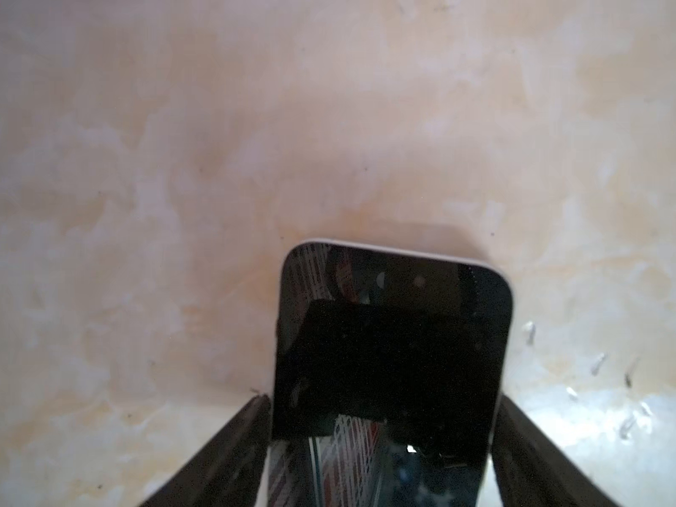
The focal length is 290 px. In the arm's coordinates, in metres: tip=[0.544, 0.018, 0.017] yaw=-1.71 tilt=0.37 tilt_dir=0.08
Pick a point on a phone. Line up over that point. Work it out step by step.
Phone: at (393, 323)
Spot straight below the gripper: (376, 415)
Error right in the image ≈ 0.006 m
Error up in the image ≈ 0.030 m
Image right, in the arm's axes = (cos(yaw), sin(yaw)) = (cos(-1.71), sin(-1.71)) = (-0.139, -0.990)
Image up, in the arm's axes = (-sin(yaw), cos(yaw)) = (0.990, -0.139)
Move = error right × image right + error up × image up = 0.006 × (-0.139, -0.990) + 0.030 × (0.990, -0.139) = (0.029, -0.010) m
Target = tip + move = (0.544, 0.018) + (0.029, -0.010) = (0.573, 0.008) m
Length of the move = √(0.029² + (-0.010)²) = 0.031 m
Lined up before moving (within 0.02 m)? 0.031 ≥ 0.02, so no
